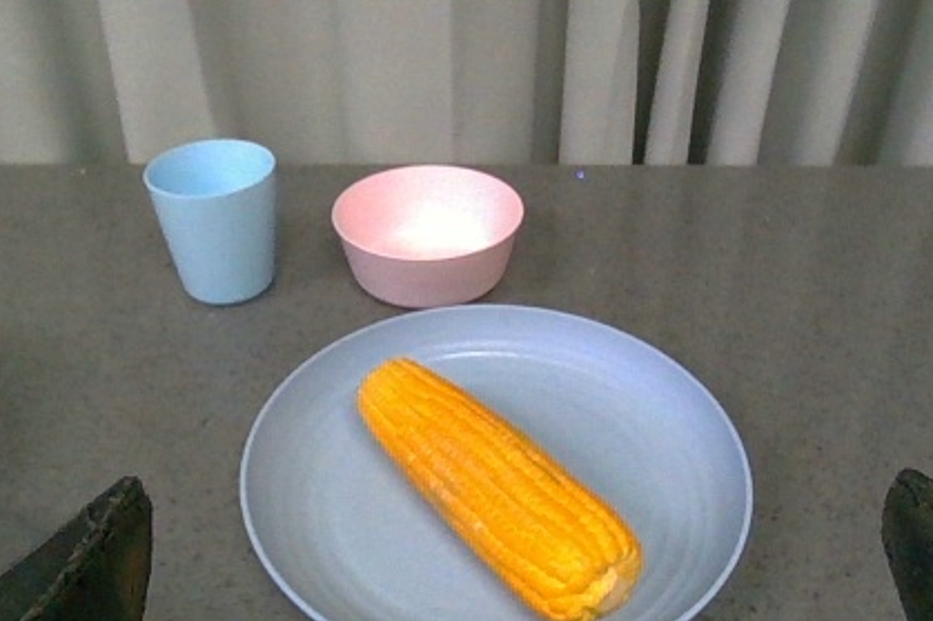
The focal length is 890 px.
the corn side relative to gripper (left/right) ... right
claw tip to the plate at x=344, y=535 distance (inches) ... 11.8
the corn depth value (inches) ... 13.2
